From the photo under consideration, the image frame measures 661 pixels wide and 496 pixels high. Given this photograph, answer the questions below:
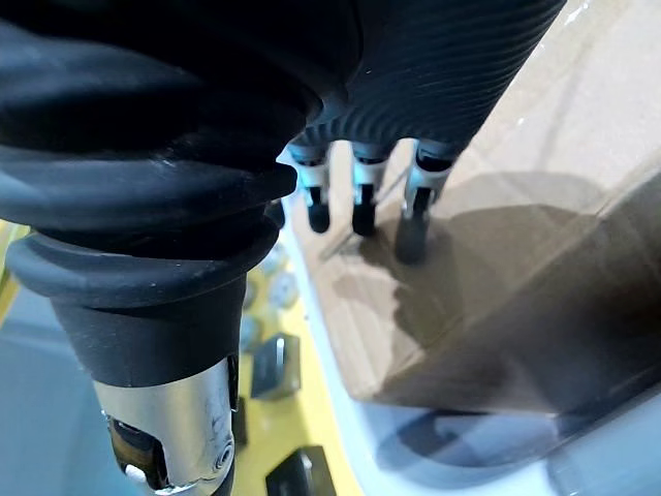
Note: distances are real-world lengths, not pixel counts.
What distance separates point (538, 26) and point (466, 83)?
1.6 centimetres

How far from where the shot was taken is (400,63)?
0.068 m

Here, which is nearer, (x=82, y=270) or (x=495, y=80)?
(x=82, y=270)

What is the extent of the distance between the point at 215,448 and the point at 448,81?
114 millimetres

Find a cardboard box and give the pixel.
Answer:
(537, 238)

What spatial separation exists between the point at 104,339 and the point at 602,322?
0.545ft

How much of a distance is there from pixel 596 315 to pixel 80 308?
6.38 inches

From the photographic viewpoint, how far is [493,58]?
0.068 meters

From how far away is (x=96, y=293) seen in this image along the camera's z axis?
51mm

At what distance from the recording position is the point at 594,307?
0.117 m

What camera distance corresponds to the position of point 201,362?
2.81 inches

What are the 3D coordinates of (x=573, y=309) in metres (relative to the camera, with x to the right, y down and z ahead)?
(0.091, 0.017, 0.114)

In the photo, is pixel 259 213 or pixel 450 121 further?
pixel 450 121

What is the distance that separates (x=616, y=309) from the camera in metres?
0.121

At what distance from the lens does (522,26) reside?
0.063m

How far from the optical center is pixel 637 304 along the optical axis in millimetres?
123

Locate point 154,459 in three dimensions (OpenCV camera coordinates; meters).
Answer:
(-0.042, 0.049, 0.078)

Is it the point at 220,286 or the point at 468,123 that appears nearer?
the point at 220,286
